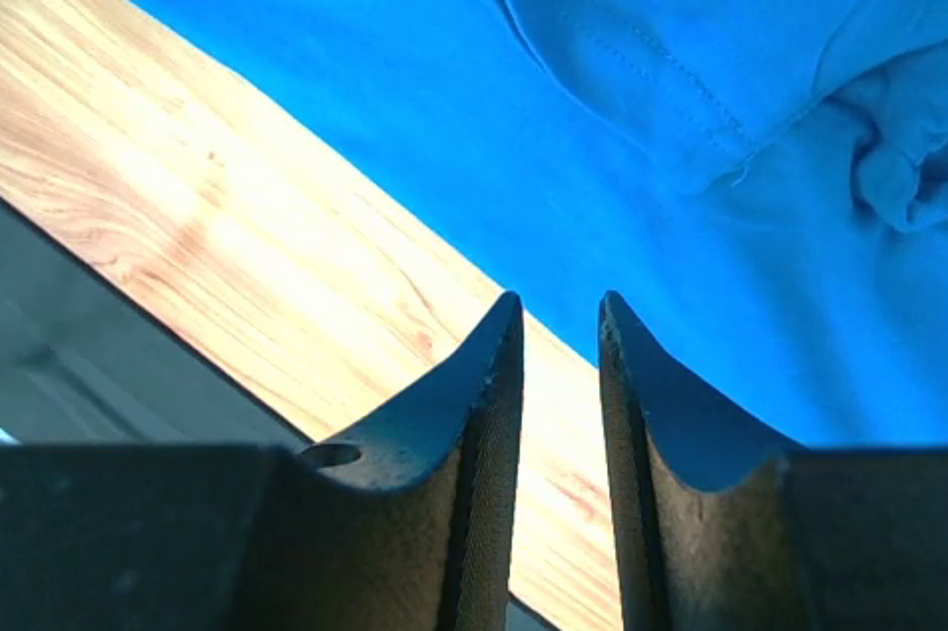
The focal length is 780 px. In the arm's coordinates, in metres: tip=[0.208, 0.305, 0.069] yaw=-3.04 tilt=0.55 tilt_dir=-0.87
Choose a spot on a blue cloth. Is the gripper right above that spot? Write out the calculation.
Blue cloth: pixel (803, 44)
Spot straight below the gripper: (626, 218)
Error right in the picture ≈ 0.037 m
Error up in the picture ≈ 0.046 m
Picture right, in the arm's axes = (cos(yaw), sin(yaw)) = (cos(-3.04), sin(-3.04)) = (-0.995, -0.101)
Picture up, in the arm's axes = (-sin(yaw), cos(yaw)) = (0.101, -0.995)
Move = error right × picture right + error up × picture up = 0.037 × (-0.995, -0.101) + 0.046 × (0.101, -0.995) = (-0.032, -0.050) m
New position = tip + move = (0.208, 0.305) + (-0.032, -0.050) = (0.176, 0.255) m
Length of the move = √((-0.032)² + (-0.050)²) = 0.059 m
Lined up (within 0.02 m)? 0.059 ≥ 0.02, so no
